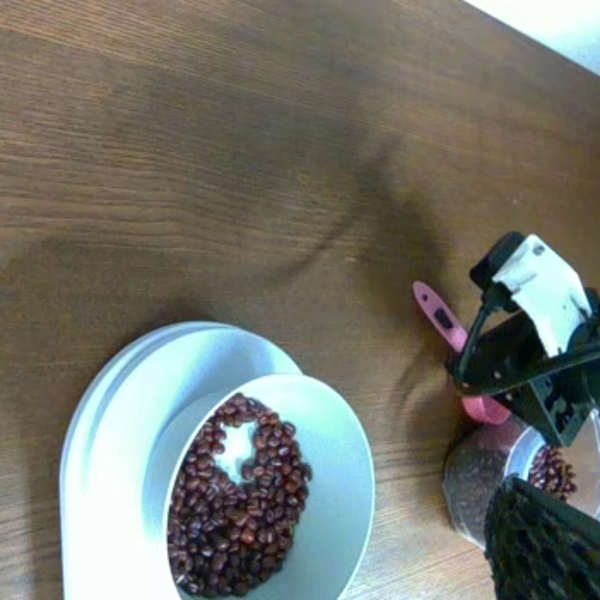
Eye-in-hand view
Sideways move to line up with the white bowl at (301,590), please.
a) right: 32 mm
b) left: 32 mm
a
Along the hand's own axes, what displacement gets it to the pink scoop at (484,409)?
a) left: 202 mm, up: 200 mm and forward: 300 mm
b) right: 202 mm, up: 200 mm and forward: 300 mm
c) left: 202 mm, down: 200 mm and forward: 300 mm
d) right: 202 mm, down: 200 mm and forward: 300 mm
d
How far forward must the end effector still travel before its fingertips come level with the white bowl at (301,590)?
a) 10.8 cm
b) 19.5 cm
a
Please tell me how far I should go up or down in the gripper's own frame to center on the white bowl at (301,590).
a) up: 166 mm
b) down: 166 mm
b
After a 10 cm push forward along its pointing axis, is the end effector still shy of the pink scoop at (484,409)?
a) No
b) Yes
b
